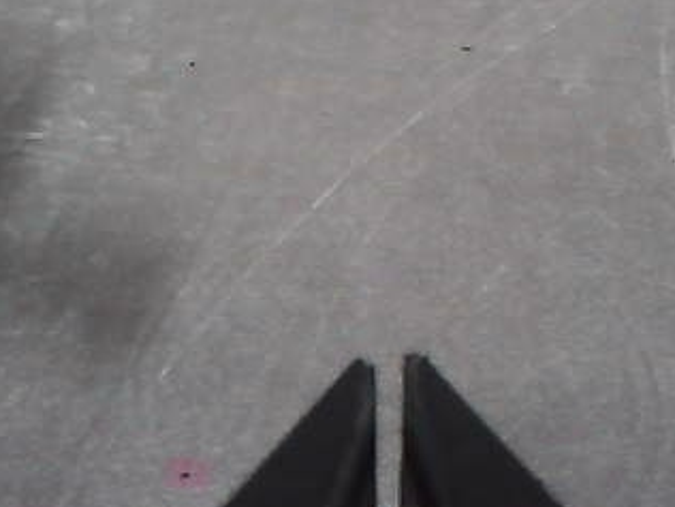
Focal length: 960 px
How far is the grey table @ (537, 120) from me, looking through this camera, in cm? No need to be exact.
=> Approx. 39 cm.
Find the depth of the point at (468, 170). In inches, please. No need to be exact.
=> Approx. 14 in.
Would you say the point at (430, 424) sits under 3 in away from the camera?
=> No.
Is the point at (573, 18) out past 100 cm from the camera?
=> No.
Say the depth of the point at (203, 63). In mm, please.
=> Approx. 415 mm.
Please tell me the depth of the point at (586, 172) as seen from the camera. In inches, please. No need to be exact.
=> Approx. 14 in.
